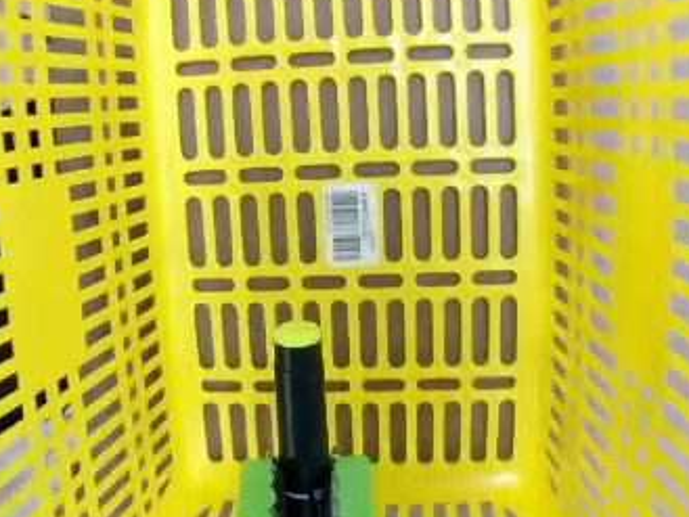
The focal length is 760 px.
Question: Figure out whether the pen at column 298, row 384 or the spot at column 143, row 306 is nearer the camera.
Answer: the pen at column 298, row 384

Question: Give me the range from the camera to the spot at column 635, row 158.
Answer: 24.8 cm

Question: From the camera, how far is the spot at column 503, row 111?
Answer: 35.0 cm

